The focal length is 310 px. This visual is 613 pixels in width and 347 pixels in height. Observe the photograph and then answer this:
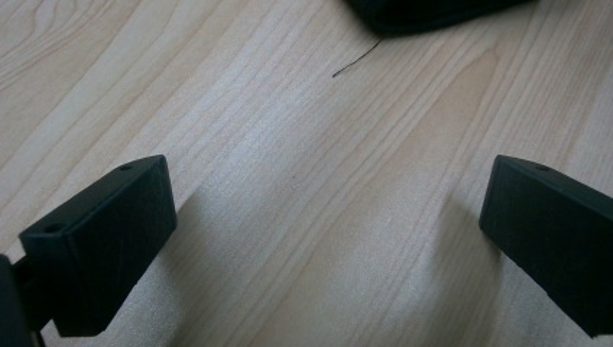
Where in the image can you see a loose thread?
[356, 61]

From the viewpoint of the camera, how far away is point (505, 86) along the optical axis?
116 millimetres

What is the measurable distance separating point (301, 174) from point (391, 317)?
4.9 cm

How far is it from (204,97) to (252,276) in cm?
6.5

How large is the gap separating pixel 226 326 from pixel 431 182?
0.246 ft

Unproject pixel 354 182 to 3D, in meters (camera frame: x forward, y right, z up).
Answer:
(0.101, 0.015, -0.003)

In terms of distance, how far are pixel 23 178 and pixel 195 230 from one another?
0.197 ft

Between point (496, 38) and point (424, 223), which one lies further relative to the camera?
point (496, 38)

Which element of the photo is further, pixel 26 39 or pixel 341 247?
pixel 26 39

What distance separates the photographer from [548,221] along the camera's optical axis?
6.6cm

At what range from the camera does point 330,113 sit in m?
0.111

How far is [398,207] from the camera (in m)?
0.098

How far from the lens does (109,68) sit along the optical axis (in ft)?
0.385

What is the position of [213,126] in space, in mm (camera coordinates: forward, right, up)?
(109, -32, 16)

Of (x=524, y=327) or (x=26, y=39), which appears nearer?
(x=524, y=327)

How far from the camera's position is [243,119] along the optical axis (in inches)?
4.32

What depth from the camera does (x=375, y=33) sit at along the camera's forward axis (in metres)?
0.125

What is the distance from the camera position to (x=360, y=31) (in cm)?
12.6
